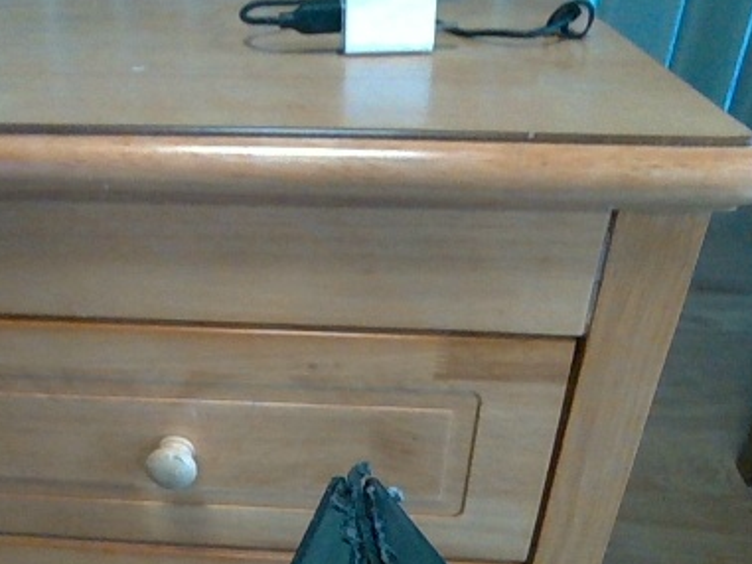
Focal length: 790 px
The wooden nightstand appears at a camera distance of 35 centimetres.
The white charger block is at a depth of 39 centimetres.
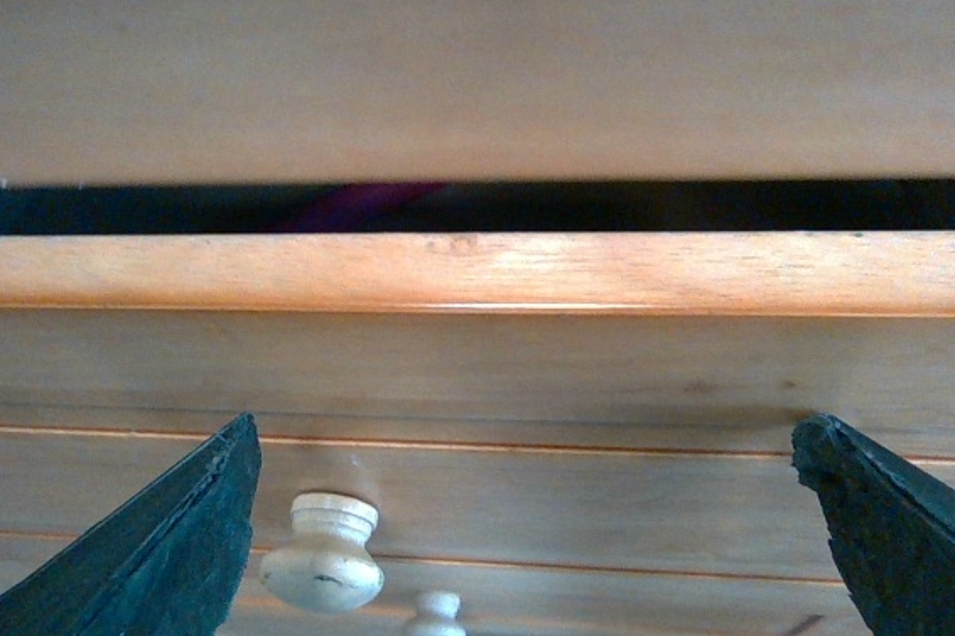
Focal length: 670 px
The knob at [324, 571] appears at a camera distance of 12 centimetres.
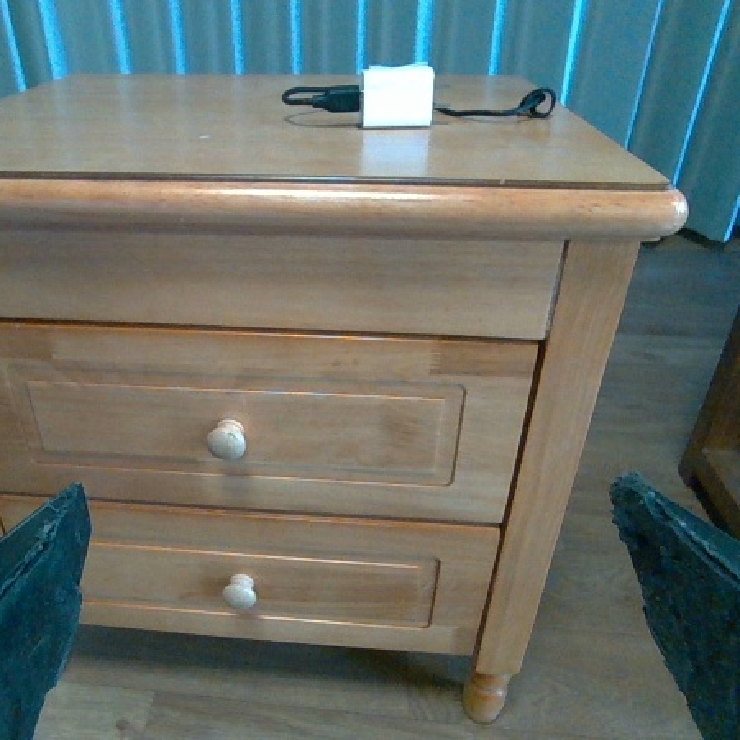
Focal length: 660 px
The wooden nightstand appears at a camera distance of 39 centimetres.
